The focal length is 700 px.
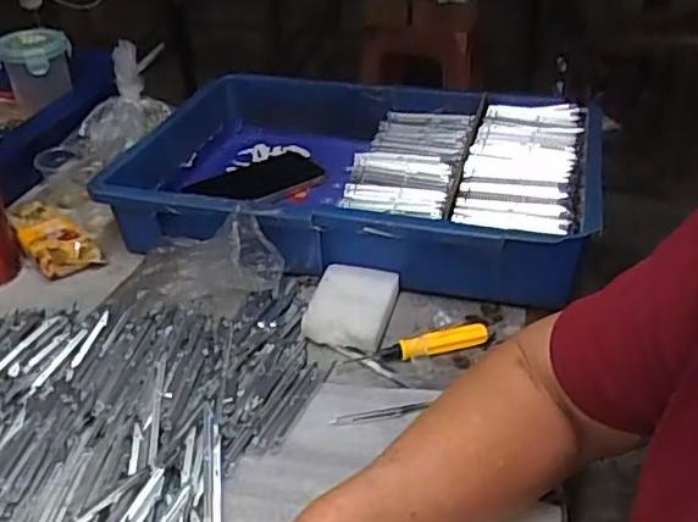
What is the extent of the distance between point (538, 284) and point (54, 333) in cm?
36.3

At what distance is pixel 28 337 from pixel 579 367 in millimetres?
383

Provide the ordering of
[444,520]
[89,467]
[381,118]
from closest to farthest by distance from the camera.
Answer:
[444,520]
[89,467]
[381,118]

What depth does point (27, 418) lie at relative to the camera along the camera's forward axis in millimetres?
421

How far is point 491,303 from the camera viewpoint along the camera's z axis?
21.89 inches

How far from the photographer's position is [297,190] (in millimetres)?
705

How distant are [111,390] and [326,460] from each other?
149mm

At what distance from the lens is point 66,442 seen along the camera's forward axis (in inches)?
16.42

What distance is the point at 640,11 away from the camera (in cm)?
173.7

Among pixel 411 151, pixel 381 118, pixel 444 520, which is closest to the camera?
pixel 444 520

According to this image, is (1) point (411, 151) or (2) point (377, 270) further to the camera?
(1) point (411, 151)

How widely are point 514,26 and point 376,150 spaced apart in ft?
3.718

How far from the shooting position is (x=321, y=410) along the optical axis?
479 millimetres

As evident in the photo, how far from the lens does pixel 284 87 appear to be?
767 mm

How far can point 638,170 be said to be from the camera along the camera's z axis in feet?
5.484

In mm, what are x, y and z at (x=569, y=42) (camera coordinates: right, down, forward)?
(543, -540, 1727)

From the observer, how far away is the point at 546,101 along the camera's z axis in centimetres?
69.7

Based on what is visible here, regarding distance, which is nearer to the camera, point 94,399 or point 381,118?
point 94,399

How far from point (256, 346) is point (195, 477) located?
0.110 m

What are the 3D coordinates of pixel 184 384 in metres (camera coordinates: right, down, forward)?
(-0.111, 0.084, 0.472)

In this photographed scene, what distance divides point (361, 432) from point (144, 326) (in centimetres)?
17.8

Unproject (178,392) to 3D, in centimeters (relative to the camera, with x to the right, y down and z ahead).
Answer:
(-11.4, 8.8, 46.7)
